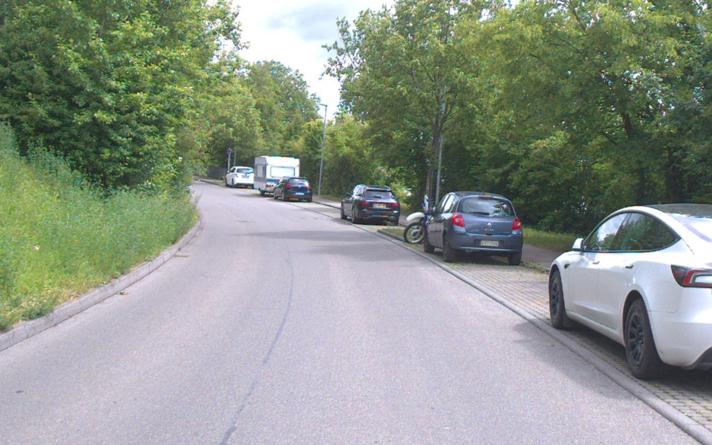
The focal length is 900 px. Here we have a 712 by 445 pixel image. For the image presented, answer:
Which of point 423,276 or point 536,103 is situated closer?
point 423,276

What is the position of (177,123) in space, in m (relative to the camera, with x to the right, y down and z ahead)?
(-4.61, -2.47, 23.90)

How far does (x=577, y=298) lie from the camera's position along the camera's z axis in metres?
9.82

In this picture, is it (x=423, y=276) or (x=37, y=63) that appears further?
(x=37, y=63)

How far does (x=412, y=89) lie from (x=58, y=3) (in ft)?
35.0

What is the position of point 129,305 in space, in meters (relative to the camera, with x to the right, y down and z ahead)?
(-2.99, 1.04, 12.37)

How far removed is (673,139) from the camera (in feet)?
62.6

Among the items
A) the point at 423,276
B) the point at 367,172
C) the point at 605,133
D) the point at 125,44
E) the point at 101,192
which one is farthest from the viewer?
the point at 367,172

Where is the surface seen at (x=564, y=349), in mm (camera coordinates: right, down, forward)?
(2128, 1239, 9120)

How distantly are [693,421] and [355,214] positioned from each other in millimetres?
29271

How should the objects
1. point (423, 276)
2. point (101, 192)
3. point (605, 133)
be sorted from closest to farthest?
point (423, 276), point (101, 192), point (605, 133)

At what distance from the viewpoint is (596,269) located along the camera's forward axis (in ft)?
29.5

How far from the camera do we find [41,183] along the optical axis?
61.9 feet

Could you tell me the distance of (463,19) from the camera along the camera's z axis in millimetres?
27288

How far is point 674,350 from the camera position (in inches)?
277

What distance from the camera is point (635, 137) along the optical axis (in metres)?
20.3

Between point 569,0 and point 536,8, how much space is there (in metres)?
2.28

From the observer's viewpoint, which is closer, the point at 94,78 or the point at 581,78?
the point at 581,78

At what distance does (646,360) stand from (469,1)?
70.5ft

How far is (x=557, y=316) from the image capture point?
10449 millimetres

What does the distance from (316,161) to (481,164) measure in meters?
30.4

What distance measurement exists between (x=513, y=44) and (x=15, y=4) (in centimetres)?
1244

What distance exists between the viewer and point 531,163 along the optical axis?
3290 cm
